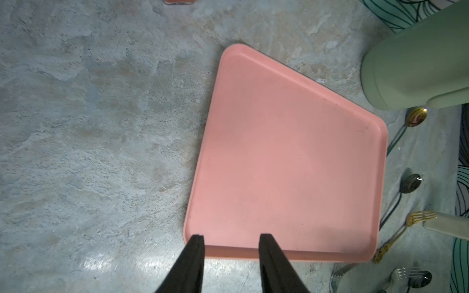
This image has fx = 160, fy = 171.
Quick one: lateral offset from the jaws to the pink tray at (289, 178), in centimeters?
I'd say 8.9 cm right.
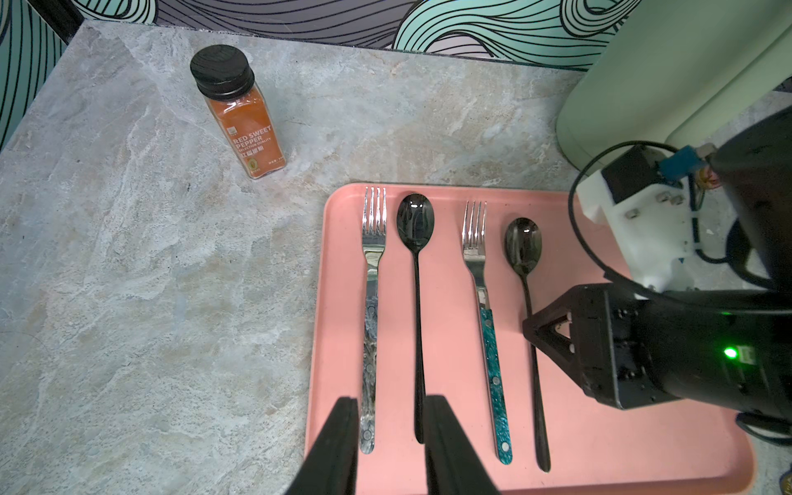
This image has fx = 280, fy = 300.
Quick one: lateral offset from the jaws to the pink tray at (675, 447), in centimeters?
I'd say 24.7 cm right.
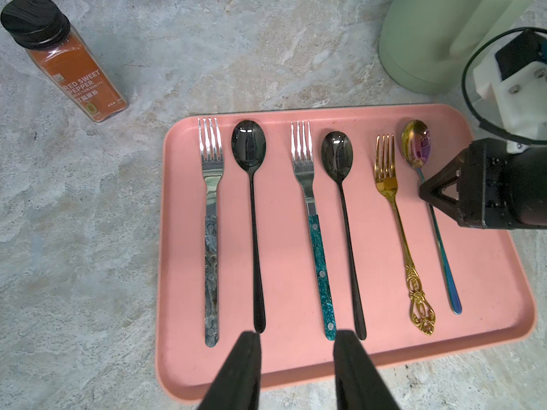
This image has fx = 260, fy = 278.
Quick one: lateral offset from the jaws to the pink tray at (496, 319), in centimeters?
I'd say 20.9 cm right.
